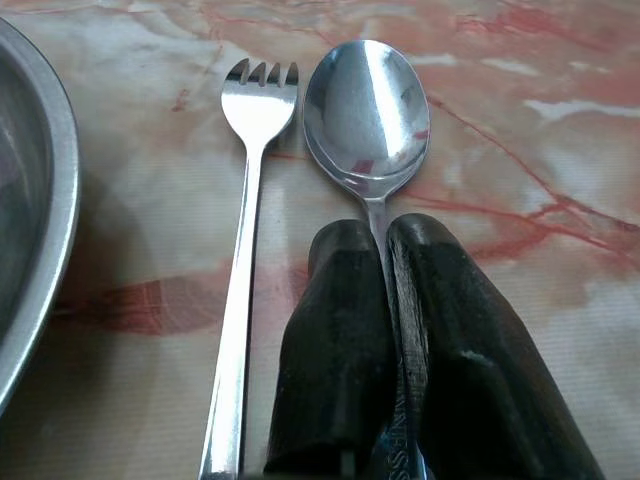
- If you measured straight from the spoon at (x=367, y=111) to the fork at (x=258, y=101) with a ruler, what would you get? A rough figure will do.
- 4 centimeters
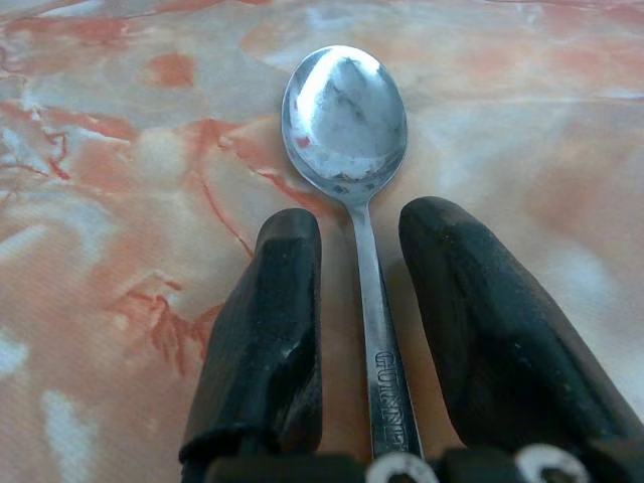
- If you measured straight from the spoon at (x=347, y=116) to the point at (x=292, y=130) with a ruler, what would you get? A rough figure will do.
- 2 centimeters
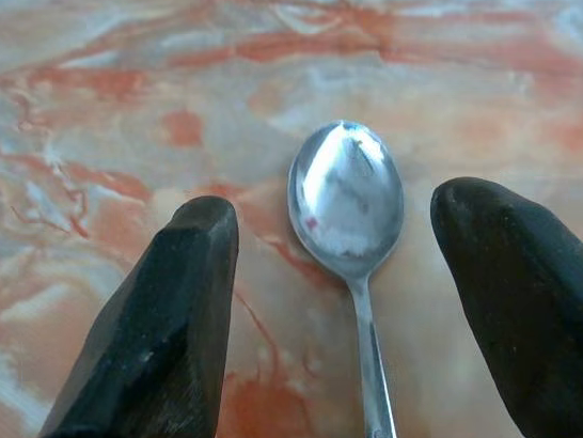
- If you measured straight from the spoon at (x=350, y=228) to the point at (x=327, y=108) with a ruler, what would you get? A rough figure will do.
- 8 centimeters
